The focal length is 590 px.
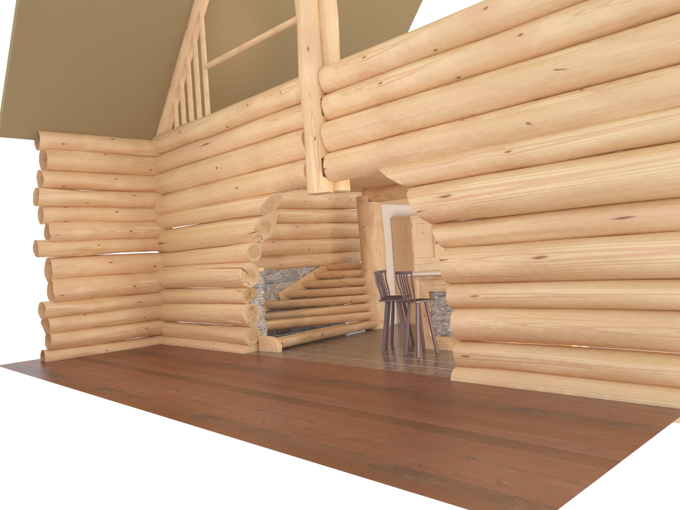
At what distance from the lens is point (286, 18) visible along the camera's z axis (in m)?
12.9

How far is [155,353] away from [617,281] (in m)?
8.44

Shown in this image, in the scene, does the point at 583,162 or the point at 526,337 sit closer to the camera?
the point at 583,162

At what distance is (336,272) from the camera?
1317cm

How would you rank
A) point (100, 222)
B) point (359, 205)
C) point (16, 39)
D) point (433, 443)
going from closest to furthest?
point (433, 443) → point (16, 39) → point (100, 222) → point (359, 205)

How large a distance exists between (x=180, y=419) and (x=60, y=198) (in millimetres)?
6835

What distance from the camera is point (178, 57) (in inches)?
469

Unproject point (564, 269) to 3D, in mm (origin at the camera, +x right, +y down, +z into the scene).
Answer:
(2367, 158, 6219)

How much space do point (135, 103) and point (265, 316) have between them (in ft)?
16.7

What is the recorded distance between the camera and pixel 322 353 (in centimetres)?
992

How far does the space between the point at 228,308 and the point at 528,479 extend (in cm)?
759

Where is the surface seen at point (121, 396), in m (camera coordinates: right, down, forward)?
(-2.83, 1.83, 7.62)

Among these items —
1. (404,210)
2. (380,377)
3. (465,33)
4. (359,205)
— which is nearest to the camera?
(465,33)

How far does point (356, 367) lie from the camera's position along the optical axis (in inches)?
334

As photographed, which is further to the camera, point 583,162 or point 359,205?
point 359,205

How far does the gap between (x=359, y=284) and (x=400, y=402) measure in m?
6.62

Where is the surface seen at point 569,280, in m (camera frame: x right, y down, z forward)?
(2.46, 0.27, 6.32)

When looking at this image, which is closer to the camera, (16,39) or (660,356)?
(660,356)

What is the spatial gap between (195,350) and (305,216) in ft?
12.6

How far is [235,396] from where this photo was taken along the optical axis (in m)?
7.17

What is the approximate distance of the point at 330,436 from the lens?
528cm

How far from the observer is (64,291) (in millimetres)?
11281

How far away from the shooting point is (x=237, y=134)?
10.5 metres
